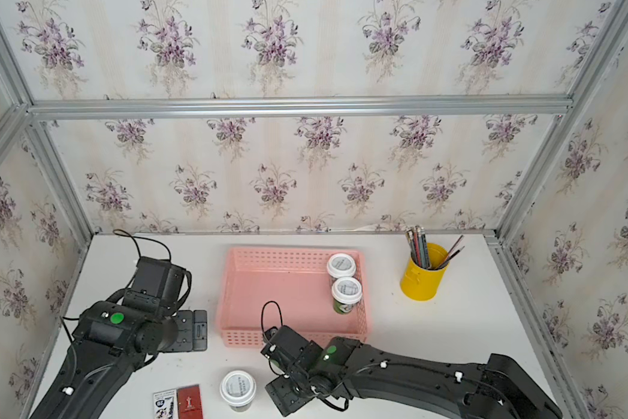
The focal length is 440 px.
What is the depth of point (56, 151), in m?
1.045
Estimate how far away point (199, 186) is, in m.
1.154
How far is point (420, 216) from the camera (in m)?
1.247
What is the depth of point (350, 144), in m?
1.066
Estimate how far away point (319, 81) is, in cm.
95.7
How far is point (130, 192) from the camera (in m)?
1.163
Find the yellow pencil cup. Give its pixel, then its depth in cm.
(416, 283), 103.0 cm
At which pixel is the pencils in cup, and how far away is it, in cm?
(419, 244), 101.0 cm
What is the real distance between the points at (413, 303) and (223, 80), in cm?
68.1
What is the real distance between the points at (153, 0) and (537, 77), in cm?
81.2
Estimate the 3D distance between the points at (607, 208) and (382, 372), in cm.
68.9
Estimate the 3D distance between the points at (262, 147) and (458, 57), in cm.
46.8
